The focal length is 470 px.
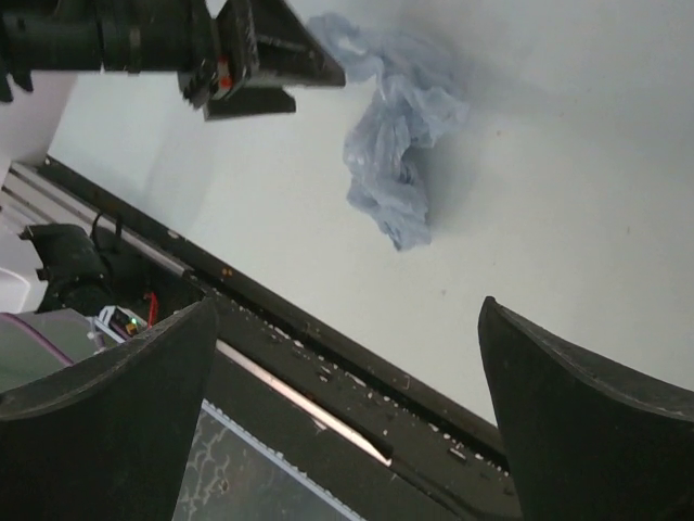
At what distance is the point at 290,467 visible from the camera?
49.8cm

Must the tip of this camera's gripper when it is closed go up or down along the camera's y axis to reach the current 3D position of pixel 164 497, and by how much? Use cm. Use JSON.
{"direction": "down", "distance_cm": 3.8}

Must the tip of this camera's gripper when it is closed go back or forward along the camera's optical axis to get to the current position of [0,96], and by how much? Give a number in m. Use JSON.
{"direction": "forward", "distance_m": 0.120}

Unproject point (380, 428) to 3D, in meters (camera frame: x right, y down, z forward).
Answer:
(0.033, 0.168, 0.467)

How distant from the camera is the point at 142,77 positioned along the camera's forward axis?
622 mm

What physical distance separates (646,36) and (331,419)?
466mm

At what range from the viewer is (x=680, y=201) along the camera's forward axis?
0.389m

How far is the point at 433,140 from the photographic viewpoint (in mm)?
454

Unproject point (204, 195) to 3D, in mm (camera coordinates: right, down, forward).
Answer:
(-173, -78, 570)

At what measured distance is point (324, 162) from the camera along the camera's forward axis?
0.513 m

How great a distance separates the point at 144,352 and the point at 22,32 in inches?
10.33

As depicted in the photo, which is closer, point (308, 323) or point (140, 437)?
point (140, 437)

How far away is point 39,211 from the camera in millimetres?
675

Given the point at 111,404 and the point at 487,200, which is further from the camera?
the point at 487,200

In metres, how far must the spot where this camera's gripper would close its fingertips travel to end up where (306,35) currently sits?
0.246

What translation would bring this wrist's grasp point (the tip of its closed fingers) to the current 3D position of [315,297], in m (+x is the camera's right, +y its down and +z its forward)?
(-0.034, 0.023, 0.357)

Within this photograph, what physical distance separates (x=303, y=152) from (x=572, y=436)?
0.472 meters

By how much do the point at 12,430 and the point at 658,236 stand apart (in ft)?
1.497

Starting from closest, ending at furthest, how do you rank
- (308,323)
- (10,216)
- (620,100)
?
(620,100) < (308,323) < (10,216)

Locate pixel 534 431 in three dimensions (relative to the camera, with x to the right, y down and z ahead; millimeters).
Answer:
(43, 39, 106)

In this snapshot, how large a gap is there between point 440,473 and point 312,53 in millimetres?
382

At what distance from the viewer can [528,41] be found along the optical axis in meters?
0.444

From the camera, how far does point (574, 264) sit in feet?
1.363

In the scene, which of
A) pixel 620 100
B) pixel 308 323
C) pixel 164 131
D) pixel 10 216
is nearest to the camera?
pixel 620 100

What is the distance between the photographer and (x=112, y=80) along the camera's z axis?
64.3cm

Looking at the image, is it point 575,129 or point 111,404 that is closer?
point 111,404

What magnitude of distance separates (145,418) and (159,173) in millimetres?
556
